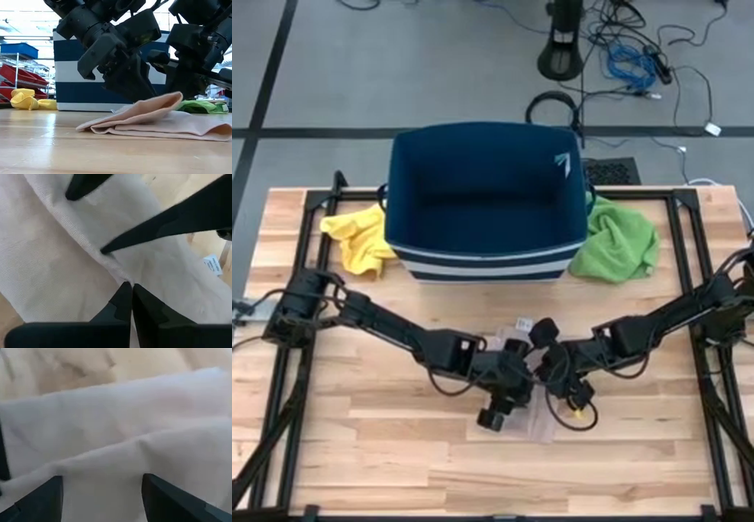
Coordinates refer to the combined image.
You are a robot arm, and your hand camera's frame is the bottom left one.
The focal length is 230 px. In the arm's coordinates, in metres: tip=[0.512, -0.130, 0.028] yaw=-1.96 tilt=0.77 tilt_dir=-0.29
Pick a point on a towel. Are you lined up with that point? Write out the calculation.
Towel: at (139, 422)
Going straight down, the gripper lands at: (106, 488)
Offset right in the image ≈ 0.021 m
Offset up in the image ≈ 0.040 m
Image right, in the arm's axes = (cos(yaw), sin(yaw)) = (cos(-1.96), sin(-1.96)) = (-0.379, -0.925)
Image up, in the arm's axes = (-sin(yaw), cos(yaw)) = (0.925, -0.379)
Move = offset right × image right + offset up × image up = 0.021 × (-0.379, -0.925) + 0.040 × (0.925, -0.379) = (0.029, -0.035) m
Goal = tip + move = (0.512, -0.130) + (0.029, -0.035) = (0.541, -0.165) m
Distance to move = √(0.029² + (-0.035)²) = 0.045 m
Lined up (within 0.02 m)? 0.045 ≥ 0.02, so no
